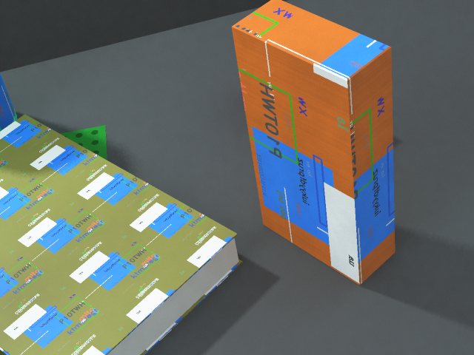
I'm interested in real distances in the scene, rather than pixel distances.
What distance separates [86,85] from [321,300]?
31.9cm

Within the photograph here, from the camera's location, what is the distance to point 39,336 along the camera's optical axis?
1.844 ft

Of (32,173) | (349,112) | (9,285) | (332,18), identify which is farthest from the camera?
(332,18)

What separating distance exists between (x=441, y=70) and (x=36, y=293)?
372 millimetres

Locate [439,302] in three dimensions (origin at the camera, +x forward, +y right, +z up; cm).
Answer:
(57.7, 12.8, -7.9)

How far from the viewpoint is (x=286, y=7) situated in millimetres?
537

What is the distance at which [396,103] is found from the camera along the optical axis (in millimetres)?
723

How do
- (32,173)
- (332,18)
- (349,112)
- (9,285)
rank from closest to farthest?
(349,112)
(9,285)
(32,173)
(332,18)

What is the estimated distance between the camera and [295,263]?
0.62 metres

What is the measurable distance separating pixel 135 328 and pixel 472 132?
0.982ft

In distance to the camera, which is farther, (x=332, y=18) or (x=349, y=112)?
(x=332, y=18)

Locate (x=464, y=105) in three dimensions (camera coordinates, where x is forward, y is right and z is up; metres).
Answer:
(0.711, 0.177, 0.056)

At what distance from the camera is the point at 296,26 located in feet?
1.71

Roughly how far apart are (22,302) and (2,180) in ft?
0.41

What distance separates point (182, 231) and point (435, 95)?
24.6cm

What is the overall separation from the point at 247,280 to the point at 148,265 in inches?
2.68

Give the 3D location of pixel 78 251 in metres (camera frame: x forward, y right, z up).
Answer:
(0.610, -0.106, -0.050)

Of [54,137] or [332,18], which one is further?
[332,18]

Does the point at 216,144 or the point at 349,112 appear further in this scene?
the point at 216,144

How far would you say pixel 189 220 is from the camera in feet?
2.03

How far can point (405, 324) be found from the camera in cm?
56.9

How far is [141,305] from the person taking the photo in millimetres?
570

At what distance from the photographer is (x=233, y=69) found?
0.78m
